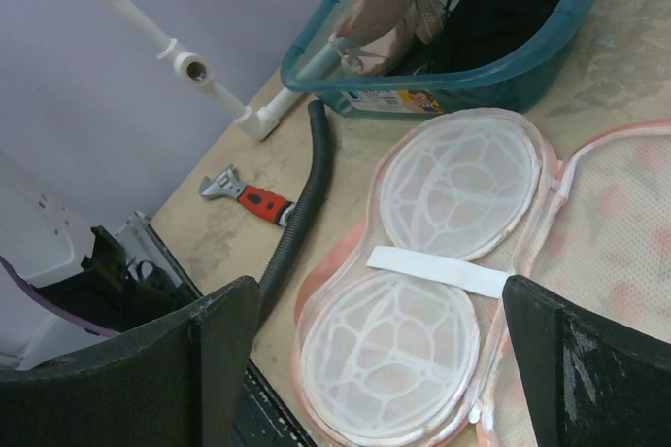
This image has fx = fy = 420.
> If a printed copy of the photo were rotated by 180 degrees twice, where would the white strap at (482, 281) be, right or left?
right
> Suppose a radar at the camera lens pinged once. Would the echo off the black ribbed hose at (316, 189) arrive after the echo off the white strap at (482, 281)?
yes
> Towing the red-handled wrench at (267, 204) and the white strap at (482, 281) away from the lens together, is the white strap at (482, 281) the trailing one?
yes
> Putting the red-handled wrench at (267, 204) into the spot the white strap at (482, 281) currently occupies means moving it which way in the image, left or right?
right
